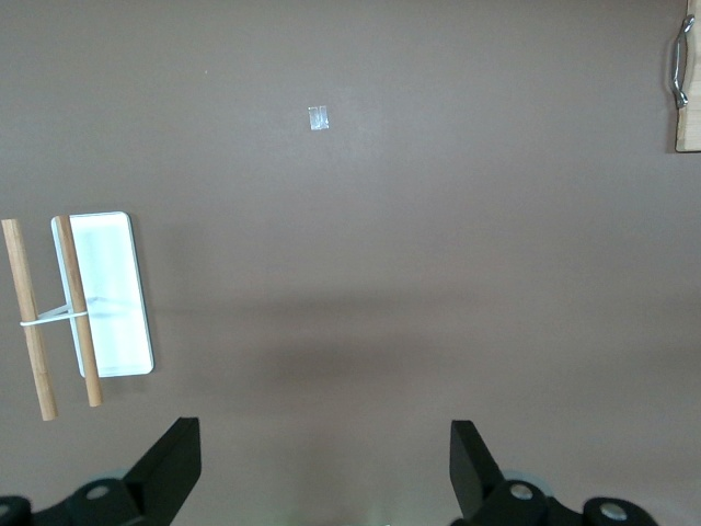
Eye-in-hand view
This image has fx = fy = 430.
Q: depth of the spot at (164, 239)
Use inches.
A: 23.7
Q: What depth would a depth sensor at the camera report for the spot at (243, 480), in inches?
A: 26.3
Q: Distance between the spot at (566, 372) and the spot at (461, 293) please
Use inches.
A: 8.4
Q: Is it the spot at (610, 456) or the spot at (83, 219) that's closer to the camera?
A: spot at (83, 219)
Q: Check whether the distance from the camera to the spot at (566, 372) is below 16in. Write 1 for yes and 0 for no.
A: 0
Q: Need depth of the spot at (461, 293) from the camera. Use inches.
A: 24.7
